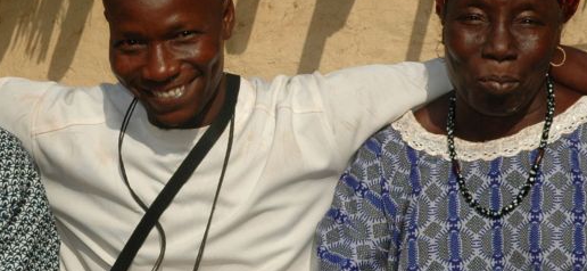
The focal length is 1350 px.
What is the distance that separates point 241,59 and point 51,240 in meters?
2.00

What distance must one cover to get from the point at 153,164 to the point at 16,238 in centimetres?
44

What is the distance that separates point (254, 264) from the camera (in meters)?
3.63

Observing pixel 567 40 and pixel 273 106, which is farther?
pixel 567 40

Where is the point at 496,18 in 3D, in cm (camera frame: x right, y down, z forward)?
(50, -28, 333)

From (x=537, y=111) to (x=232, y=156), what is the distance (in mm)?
809

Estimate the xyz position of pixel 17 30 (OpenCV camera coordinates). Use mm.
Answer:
(-1165, -445, 5659)

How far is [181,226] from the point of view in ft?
11.9

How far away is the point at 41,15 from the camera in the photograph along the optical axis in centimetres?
563

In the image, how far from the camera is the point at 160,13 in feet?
11.2

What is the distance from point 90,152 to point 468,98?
3.39 feet

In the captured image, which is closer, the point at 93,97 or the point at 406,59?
the point at 93,97

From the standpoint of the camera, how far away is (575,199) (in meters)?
3.38

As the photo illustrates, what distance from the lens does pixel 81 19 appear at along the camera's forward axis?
558 centimetres

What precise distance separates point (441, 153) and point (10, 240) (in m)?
1.14

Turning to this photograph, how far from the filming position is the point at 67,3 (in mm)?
5596

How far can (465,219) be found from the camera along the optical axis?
11.3 ft

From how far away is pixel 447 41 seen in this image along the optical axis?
342 centimetres

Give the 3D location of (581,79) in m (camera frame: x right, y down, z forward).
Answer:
(0.74, -0.14, 3.51)

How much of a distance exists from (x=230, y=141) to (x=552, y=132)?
2.77 ft
